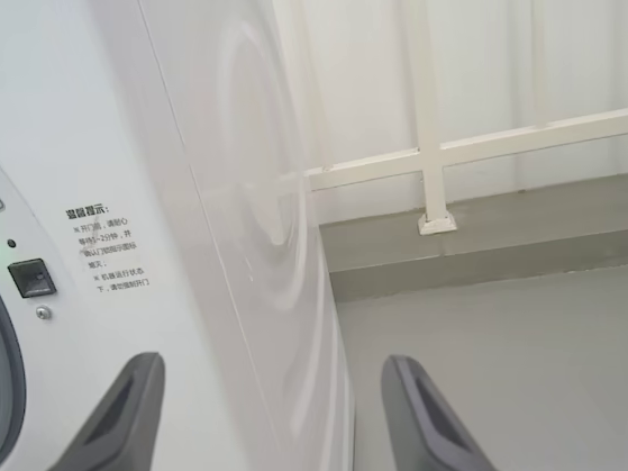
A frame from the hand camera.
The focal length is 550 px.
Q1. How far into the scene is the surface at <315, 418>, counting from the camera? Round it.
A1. 51 cm

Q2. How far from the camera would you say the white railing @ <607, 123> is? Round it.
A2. 114 cm

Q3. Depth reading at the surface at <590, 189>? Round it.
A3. 126 cm

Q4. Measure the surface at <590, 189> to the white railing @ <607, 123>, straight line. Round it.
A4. 17 cm

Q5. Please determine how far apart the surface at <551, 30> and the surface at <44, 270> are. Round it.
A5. 109 cm

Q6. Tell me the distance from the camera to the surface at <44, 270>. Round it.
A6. 29 cm

